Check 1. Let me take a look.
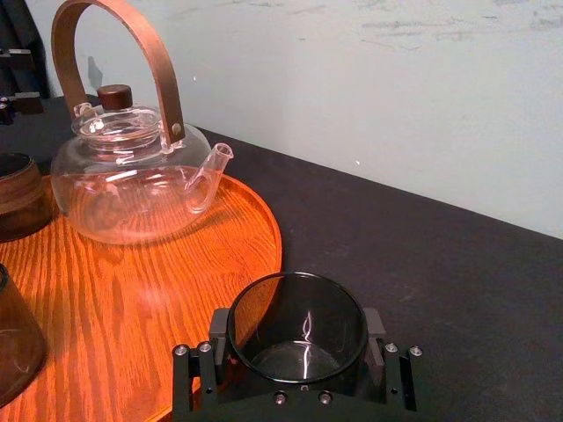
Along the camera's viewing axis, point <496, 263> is 281mm out.
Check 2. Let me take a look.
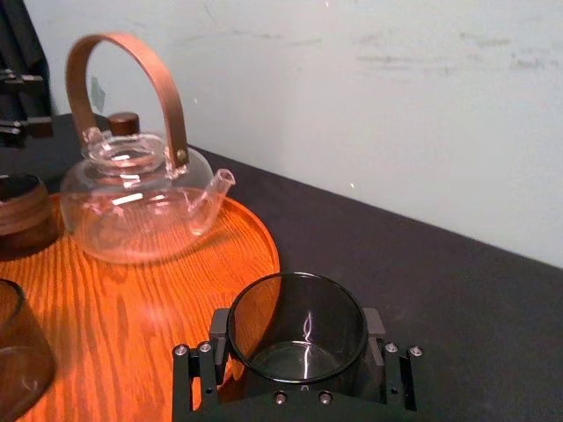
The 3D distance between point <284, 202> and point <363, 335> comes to 276mm.
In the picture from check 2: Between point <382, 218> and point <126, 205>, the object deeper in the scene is point <382, 218>.
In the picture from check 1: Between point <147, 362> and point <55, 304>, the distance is 94mm.
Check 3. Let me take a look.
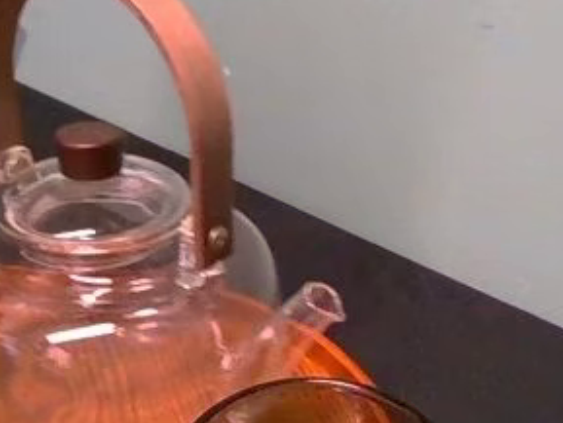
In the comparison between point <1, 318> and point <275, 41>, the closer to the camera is point <1, 318>.
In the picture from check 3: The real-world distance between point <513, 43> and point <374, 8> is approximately 92mm.
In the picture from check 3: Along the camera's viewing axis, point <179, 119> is 613mm out.
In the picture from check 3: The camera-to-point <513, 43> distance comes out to 395mm.
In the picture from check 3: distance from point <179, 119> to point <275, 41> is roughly 129mm
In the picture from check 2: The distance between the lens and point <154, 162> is 298mm.
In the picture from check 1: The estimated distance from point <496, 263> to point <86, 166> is 342mm.
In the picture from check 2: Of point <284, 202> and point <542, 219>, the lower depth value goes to point <542, 219>.
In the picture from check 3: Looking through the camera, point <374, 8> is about 453mm away.
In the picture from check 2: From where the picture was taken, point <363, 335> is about 163mm away.
